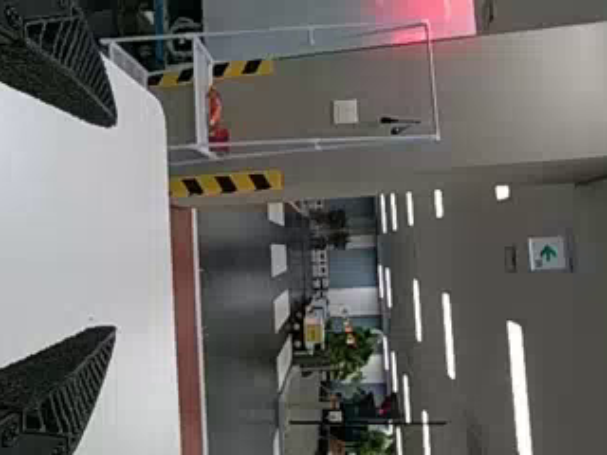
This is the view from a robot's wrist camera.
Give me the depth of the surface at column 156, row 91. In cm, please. From the viewpoint of this photo, the surface at column 156, row 91 is 228 cm away.
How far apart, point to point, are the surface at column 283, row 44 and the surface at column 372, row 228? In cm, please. The straight-line distance between the surface at column 283, row 44 and the surface at column 372, row 228 is 1044 cm.
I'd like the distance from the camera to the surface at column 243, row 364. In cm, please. From the viewpoint of this photo, the surface at column 243, row 364 is 446 cm away.
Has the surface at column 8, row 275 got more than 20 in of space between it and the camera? no
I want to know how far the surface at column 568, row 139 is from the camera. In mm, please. Looking through the camera, the surface at column 568, row 139 is about 2076 mm away.
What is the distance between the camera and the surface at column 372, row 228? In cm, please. The estimated depth of the surface at column 372, row 228 from the camera is 1239 cm.
